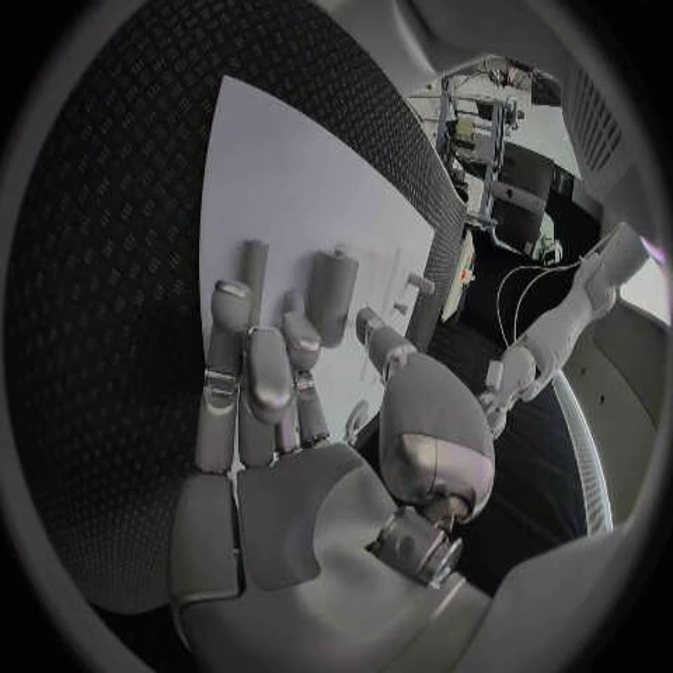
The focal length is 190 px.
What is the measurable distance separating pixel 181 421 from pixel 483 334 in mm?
3224

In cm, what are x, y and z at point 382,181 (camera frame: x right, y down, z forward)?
(5.0, -12.2, 15.8)

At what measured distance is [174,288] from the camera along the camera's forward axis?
8.1 centimetres

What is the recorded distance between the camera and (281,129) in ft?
0.272

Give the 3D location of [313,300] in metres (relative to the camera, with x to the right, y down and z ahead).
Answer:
(-0.014, -0.021, 0.139)

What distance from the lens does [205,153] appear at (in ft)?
0.217

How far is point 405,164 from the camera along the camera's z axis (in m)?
0.184

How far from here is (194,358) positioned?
4.03 inches

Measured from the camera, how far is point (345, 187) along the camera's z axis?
5.23 inches

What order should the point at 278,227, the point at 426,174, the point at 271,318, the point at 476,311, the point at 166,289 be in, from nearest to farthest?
1. the point at 166,289
2. the point at 278,227
3. the point at 271,318
4. the point at 426,174
5. the point at 476,311

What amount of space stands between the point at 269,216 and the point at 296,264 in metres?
0.035

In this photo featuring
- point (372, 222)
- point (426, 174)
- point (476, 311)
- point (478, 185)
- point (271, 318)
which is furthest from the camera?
point (476, 311)

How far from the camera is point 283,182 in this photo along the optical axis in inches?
3.92

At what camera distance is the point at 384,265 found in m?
0.215

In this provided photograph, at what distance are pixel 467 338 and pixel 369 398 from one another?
2.477 metres

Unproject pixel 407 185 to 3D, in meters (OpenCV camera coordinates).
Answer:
(0.098, -0.155, 0.202)

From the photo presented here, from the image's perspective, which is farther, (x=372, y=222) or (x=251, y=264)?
(x=372, y=222)

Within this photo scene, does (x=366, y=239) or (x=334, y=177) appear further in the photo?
(x=366, y=239)

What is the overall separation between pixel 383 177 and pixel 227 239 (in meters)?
0.153

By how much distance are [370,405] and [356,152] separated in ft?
1.185

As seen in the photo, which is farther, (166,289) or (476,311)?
(476,311)

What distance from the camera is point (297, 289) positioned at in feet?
0.460

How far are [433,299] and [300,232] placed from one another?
0.498 m
